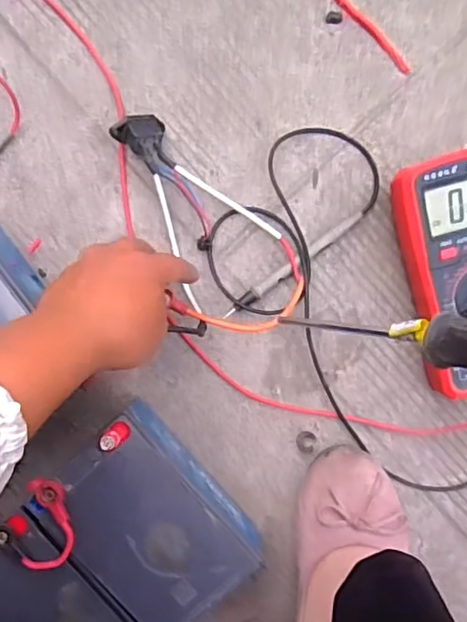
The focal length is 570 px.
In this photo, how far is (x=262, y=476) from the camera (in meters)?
0.491

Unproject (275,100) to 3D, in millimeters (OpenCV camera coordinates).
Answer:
(34, -168, 508)

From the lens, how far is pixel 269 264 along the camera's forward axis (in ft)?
1.637

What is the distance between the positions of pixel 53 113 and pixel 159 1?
12.3 centimetres

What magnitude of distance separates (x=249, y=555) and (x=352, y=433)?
15.3cm

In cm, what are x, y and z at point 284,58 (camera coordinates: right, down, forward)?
(4.1, -20.1, 51.0)

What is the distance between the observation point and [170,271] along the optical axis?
1.316 ft

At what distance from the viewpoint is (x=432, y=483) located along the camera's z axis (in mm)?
496

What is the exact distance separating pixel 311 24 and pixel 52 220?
26.4 cm

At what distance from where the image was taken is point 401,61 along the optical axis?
51.0 centimetres

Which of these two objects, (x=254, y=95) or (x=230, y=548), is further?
(x=254, y=95)

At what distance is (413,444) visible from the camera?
496 mm

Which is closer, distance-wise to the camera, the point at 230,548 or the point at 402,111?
the point at 230,548

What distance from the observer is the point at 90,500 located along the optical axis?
1.274 ft

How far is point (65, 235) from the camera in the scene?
1.620 ft

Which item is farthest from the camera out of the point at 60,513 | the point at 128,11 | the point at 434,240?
the point at 128,11

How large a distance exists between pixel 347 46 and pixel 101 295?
12.47 inches

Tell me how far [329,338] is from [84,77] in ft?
0.963

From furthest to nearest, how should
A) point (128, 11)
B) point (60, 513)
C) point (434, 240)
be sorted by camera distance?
point (128, 11)
point (434, 240)
point (60, 513)

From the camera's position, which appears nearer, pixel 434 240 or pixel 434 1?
pixel 434 240

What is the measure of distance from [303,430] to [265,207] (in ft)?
0.628

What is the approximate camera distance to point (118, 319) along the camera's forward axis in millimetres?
326

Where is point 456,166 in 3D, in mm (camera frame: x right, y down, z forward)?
(165, -103, 455)
